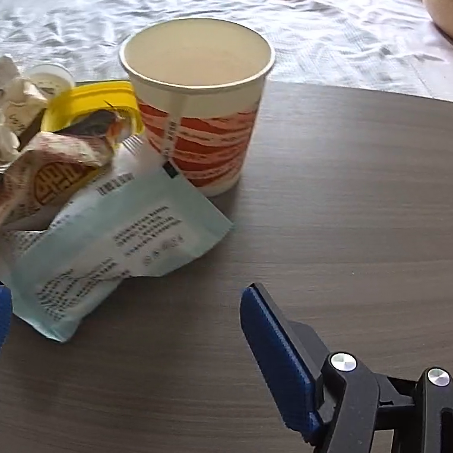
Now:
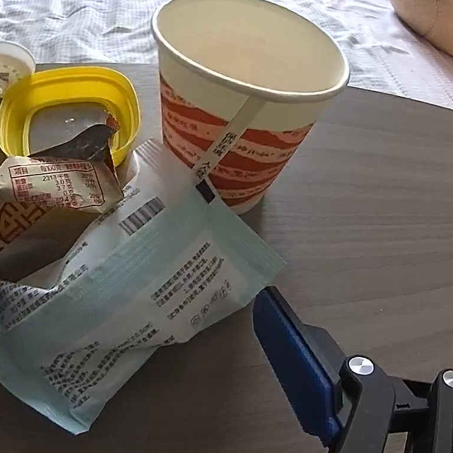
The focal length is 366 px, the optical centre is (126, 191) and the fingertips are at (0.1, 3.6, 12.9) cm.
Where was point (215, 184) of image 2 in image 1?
[179, 165]
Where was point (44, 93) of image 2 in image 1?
[82, 103]
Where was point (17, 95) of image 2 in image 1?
[60, 105]
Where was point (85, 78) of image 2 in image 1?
[114, 91]
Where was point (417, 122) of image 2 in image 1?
[428, 117]
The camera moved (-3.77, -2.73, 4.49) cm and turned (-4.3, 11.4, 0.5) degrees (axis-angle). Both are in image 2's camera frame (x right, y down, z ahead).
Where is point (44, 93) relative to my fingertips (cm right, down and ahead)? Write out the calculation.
Same point in image 1: (82, 103)
Lens distortion: small
Without the rotation = (82, 103) rotated by (4.3, -11.4, -0.5) degrees = (2, 69)
Disparity in x = 2 - 44 = -42 px
Pixels from centre = 2 - 126 = -124 px
Depth = (focal length * move right - pixels from centre * move ahead) / disparity = (366 * (-3.77) - (-124) * 4.49) / (-42) = (-1379.82 - (-556.76)) / (-42) = -823.06 / (-42) = 19.6 cm
Right of the camera: about -4.6 cm
Down from the camera: about -5.5 cm
From the fingertips = (right, down, depth) - fingertips = (-4.6, -5.5, 19.6) - (0.1, 3.6, 12.9) = (-4.7, -9.1, 6.7) cm
Is that point where the fingertips would close? no
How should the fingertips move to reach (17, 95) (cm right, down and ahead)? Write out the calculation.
Same point in image 1: (60, 105)
Lens distortion: small
Without the rotation = (60, 105) rotated by (4.3, -11.4, -0.5) degrees = (-22, 70)
Disparity in x = -22 - 17 = -39 px
Pixels from centre = -22 - 126 = -148 px
Depth = (focal length * move right - pixels from centre * move ahead) / disparity = (366 * (-3.77) - (-148) * 4.49) / (-39) = (-1379.82 - (-664.52)) / (-39) = -715.3 / (-39) = 18.3 cm
Right of the camera: about -5.8 cm
Down from the camera: about -5.1 cm
From the fingertips = (right, down, depth) - fingertips = (-5.8, -5.1, 18.3) - (0.1, 3.6, 12.9) = (-5.9, -8.7, 5.4) cm
Is that point where the fingertips would close? no
